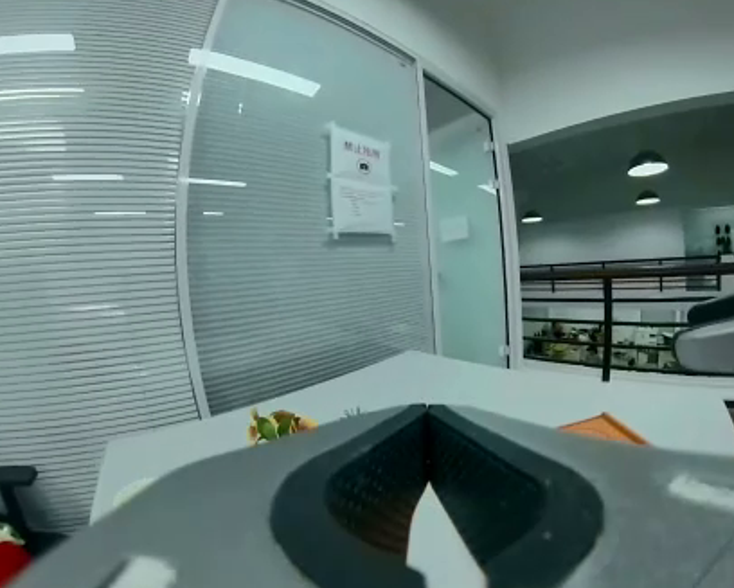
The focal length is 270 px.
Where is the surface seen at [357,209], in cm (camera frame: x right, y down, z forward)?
(-4.7, -34.8, 110.0)

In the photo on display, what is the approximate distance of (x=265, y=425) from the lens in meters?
0.36

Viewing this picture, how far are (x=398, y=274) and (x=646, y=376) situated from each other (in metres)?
1.98

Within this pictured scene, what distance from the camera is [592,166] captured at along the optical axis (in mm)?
3459

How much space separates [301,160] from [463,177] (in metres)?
1.16

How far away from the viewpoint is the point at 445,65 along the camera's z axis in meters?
1.42

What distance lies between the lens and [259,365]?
0.92 m

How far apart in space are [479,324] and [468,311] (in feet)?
0.56

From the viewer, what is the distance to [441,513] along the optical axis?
1.010 ft

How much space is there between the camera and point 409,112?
1.25 metres

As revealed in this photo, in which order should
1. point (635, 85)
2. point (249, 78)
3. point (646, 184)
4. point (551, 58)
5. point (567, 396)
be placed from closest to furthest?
point (567, 396) < point (249, 78) < point (635, 85) < point (551, 58) < point (646, 184)

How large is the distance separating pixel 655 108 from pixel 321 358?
2.53 m

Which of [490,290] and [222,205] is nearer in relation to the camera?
[222,205]

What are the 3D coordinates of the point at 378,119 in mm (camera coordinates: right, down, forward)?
(30, -824, 1146)

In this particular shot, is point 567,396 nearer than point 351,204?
Yes

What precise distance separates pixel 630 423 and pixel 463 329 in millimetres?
1343

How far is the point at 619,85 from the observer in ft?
3.46

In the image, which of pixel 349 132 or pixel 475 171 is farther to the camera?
pixel 475 171

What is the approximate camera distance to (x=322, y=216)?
102.7 cm

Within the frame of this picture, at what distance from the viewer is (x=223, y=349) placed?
0.85 m

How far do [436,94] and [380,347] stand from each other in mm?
1578

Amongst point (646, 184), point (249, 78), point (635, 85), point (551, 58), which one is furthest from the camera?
point (646, 184)

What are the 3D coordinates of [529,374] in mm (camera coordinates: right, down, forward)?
(443, 236, 660)
